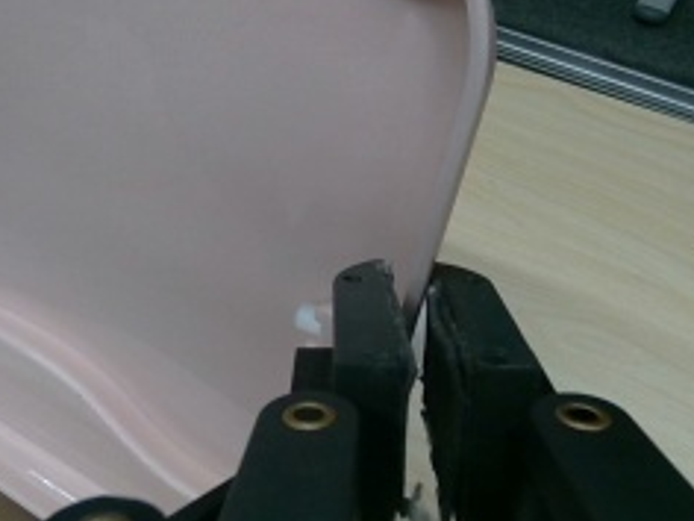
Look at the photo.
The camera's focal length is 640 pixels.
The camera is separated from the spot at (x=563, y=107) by 40.7 centimetres.
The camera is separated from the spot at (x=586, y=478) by 6.3 centimetres.
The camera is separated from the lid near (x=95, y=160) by 19.6 centimetres.
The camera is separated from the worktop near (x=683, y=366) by 30.7 centimetres.
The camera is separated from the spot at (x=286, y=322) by 17.7 centimetres.
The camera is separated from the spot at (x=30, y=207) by 20.7 centimetres.
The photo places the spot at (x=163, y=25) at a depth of 17.9 centimetres.
